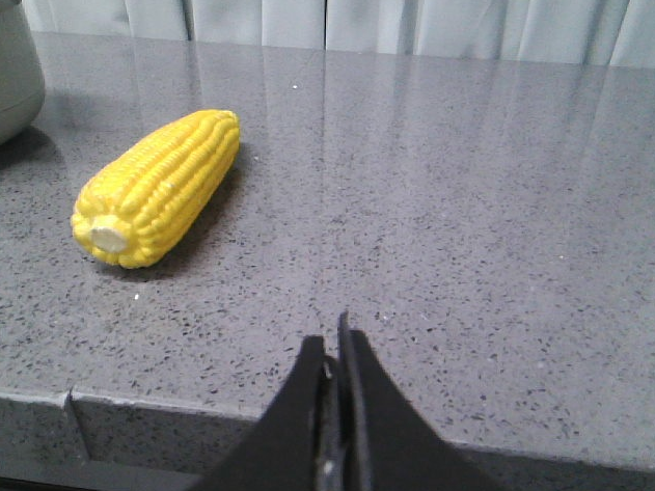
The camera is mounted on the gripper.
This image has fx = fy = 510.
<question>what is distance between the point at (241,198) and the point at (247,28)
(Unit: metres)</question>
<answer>0.50 metres.</answer>
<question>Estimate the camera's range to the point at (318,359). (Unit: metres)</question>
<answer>0.10 metres.</answer>
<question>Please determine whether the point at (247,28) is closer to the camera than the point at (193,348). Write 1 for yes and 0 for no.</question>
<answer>0</answer>
